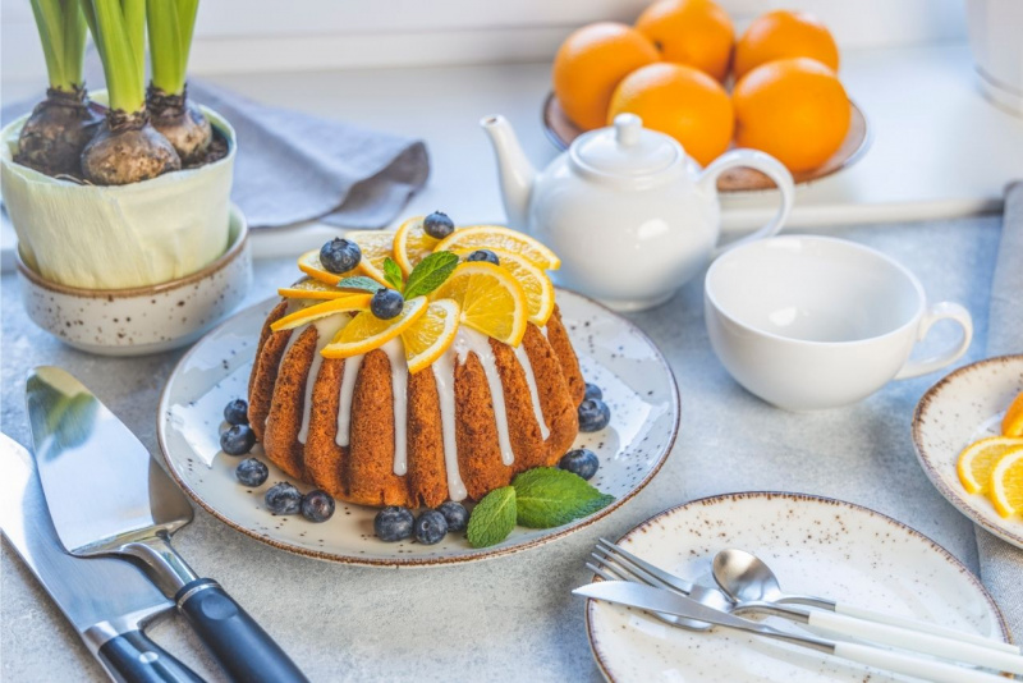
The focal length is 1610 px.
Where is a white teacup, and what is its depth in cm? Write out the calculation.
Pixel: (820, 320)
Edge pixels: (705, 307), (971, 338)
Size in pixels = sqrt((971 - 705)^2 + (338 - 307)^2) = 268 px
Actual size: about 14.2 cm
Distance = focal length * actual size / size in pixels = 1610 * 14.2 / 268 = 85.3 cm
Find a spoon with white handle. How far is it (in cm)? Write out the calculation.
Pixel: (769, 591)
Edge pixels: (712, 565), (1017, 665)
Size in pixels = sqrt((1017 - 712)^2 + (665 - 565)^2) = 321 px
Actual size: about 14.3 cm
Distance = focal length * actual size / size in pixels = 1610 * 14.3 / 321 = 71.7 cm
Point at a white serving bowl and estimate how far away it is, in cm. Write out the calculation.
Pixel: (142, 305)
Edge pixels: (35, 322), (249, 282)
Size in pixels = sqrt((249 - 35)^2 + (322 - 282)^2) = 218 px
Actual size: about 11.7 cm
Distance = focal length * actual size / size in pixels = 1610 * 11.7 / 218 = 86.4 cm
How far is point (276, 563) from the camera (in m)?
0.753
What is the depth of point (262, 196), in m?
1.014
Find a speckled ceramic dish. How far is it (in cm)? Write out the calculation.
Pixel: (353, 525)
Edge pixels: (169, 459), (675, 417)
Size in pixels = sqrt((675 - 169)^2 + (459 - 417)^2) = 508 px
Actual size: about 25.4 cm
Distance = focal length * actual size / size in pixels = 1610 * 25.4 / 508 = 80.5 cm
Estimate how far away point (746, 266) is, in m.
0.878
